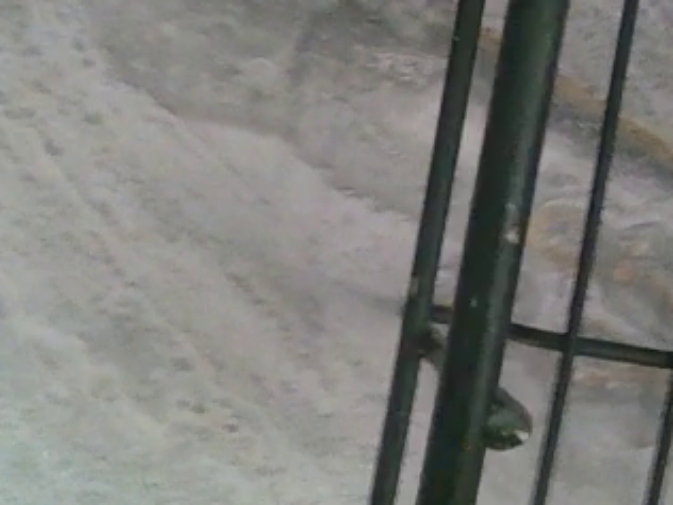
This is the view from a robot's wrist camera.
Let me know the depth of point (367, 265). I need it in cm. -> approx. 18.8 cm
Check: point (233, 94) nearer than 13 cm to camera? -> nope
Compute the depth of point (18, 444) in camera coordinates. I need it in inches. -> approx. 7.0 in
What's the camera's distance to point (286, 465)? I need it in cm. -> approx. 18.7 cm
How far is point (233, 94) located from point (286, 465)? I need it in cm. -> approx. 8.2 cm
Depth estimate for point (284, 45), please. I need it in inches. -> approx. 7.2 in
